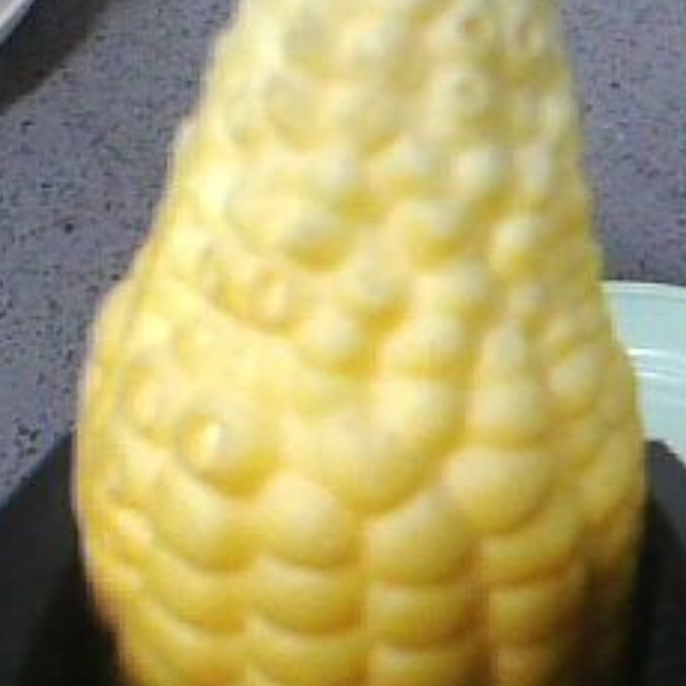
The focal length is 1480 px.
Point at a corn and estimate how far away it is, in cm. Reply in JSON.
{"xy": [359, 484], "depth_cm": 8.4}
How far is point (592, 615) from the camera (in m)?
0.095
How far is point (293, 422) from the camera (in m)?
0.084
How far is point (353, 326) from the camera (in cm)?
8.4
